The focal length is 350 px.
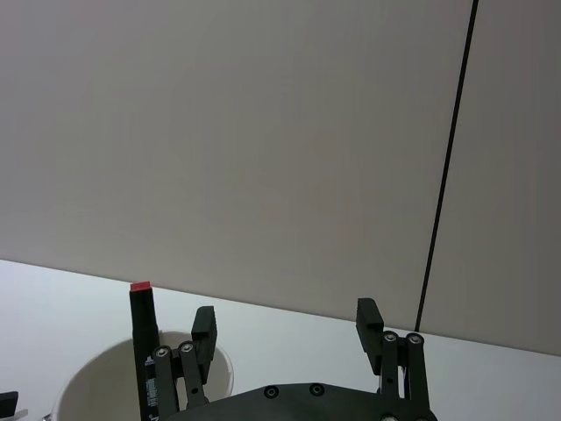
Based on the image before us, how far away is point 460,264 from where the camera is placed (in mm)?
362

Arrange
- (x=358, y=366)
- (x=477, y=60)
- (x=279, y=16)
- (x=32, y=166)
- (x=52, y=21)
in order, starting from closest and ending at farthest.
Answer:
(x=477, y=60) → (x=279, y=16) → (x=358, y=366) → (x=52, y=21) → (x=32, y=166)

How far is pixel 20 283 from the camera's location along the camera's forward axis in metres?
0.482

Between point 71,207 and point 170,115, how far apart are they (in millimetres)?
217

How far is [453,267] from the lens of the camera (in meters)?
0.365

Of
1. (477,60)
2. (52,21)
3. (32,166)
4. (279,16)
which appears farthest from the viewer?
(32,166)

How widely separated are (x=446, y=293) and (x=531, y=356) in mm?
99

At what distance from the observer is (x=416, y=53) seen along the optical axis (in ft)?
0.971

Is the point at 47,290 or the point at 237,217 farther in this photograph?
the point at 47,290

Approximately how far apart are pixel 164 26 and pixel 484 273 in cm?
41.5

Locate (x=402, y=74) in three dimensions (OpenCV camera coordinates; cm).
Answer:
(11.1, -12.1, 30.5)

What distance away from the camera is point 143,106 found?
1.273 ft

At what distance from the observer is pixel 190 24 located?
1.109 feet

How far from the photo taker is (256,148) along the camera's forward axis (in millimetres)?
371

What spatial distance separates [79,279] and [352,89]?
0.444 meters

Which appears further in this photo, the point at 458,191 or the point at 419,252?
the point at 419,252

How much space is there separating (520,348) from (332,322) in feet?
0.682

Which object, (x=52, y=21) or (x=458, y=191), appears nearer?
(x=458, y=191)

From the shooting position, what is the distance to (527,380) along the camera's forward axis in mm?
329

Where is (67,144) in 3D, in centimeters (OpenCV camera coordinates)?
(-26.8, -8.5, 43.6)

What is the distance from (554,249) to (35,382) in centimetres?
52.3

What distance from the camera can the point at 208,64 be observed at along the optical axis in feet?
1.146

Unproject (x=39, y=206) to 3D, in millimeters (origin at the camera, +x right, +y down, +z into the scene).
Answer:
(-342, -6, 492)
